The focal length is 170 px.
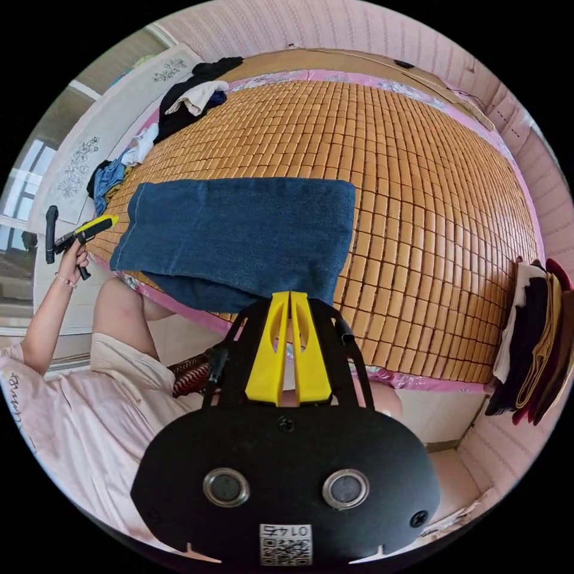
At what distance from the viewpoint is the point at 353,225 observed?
8.78 inches

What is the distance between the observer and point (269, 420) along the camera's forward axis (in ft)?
0.147

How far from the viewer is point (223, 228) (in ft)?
0.894

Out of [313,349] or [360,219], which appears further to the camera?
[360,219]

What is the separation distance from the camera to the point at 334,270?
0.220m

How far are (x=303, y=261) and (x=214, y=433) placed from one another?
21.9 cm

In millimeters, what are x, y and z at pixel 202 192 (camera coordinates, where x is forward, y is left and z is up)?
(286, 183, 213)

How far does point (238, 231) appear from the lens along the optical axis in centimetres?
26.4

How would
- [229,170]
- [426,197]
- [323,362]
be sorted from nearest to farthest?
[323,362] → [426,197] → [229,170]

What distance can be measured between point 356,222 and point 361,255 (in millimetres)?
54

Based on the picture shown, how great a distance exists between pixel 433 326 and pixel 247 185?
393 mm

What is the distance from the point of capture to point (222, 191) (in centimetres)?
27.5

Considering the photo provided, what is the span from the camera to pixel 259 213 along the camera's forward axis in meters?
0.256

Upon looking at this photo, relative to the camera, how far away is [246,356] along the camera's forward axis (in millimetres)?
73

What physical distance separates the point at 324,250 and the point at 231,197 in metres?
0.204

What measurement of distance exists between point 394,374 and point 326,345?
0.721ft

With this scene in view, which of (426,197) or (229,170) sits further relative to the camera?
(229,170)

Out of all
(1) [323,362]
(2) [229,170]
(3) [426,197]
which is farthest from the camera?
(2) [229,170]

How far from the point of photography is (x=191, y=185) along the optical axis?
285mm

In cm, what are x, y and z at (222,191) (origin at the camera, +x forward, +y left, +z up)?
(27.6, 13.3, 19.9)

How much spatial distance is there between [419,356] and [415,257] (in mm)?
153

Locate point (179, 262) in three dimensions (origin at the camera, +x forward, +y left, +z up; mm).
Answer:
(283, 217, 61)

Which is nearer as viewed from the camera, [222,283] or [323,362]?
[323,362]
